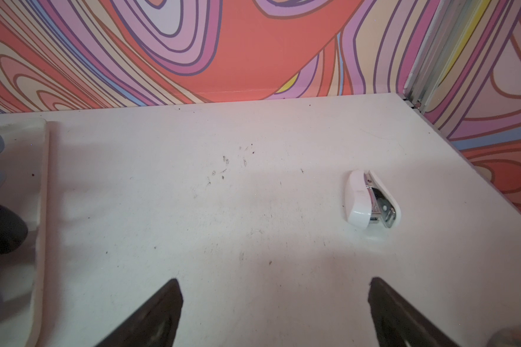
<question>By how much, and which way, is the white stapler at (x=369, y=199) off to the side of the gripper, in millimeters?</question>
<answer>90 to the right</answer>
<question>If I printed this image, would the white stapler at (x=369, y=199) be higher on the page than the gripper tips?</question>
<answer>yes</answer>
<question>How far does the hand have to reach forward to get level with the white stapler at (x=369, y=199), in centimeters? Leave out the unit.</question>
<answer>8.8</answer>
